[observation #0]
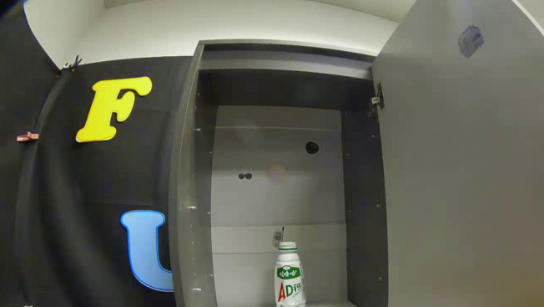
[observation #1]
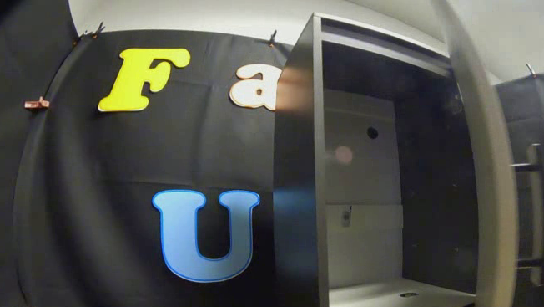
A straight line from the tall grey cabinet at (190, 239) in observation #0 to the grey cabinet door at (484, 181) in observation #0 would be 0.45 metres long.
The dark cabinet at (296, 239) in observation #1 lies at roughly 0.42 metres from the camera.
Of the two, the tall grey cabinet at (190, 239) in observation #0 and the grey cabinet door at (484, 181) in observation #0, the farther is the tall grey cabinet.
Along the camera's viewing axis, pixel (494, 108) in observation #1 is 0.40 metres out.
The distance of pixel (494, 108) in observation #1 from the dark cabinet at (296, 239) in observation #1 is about 0.49 metres.
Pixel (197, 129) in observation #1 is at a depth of 0.84 metres.
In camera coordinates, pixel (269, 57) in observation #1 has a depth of 1.04 metres.
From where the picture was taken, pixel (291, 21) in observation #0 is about 1.45 metres away.
